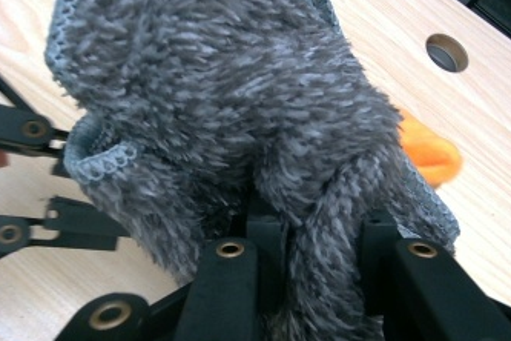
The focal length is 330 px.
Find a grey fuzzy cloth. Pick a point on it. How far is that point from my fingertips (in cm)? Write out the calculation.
Where the fingertips would meet: pixel (305, 194), depth ≈ 11.2 cm
Grey fuzzy cloth: pixel (223, 106), depth ≈ 7.2 cm
Ahead = object depth - fingertip depth = 7.2 - 11.2 = -4.0 cm
Right of the fingertips ≈ -2.1 cm
Down from the fingertips ≈ -2.1 cm
Distance = √(ahead² + right² + down²) = √((-4.0)² + (-2.1)² + (-2.1)²) = 5.0 cm
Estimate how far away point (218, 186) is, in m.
0.085
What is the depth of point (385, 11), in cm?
34.7
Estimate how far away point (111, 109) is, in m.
0.075
